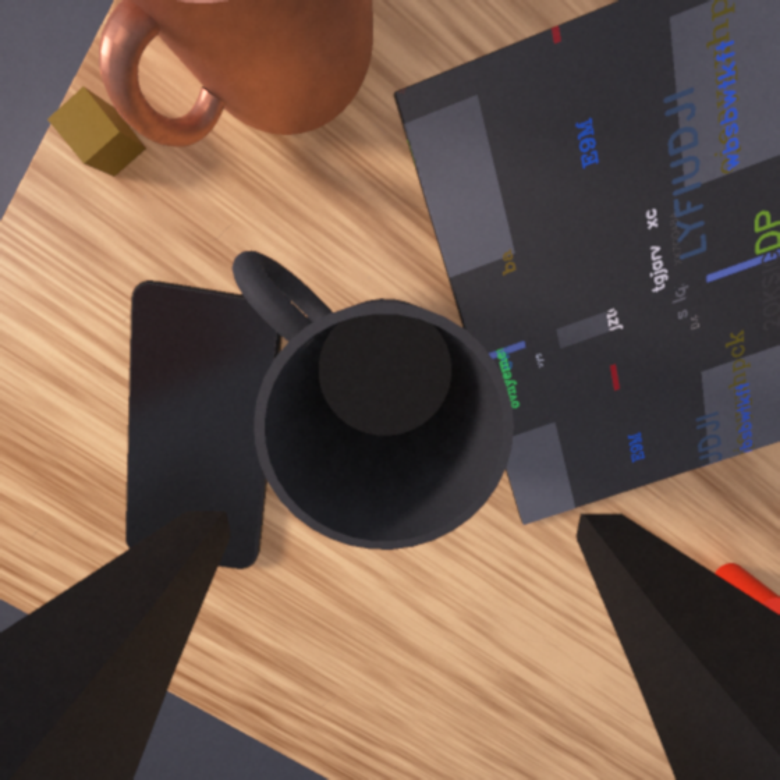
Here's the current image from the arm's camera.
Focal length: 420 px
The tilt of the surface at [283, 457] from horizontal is 90°.
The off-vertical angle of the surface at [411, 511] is 0°.
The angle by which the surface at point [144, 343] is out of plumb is 90°.
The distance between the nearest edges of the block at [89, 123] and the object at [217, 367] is 2 inches.
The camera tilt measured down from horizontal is 77°.
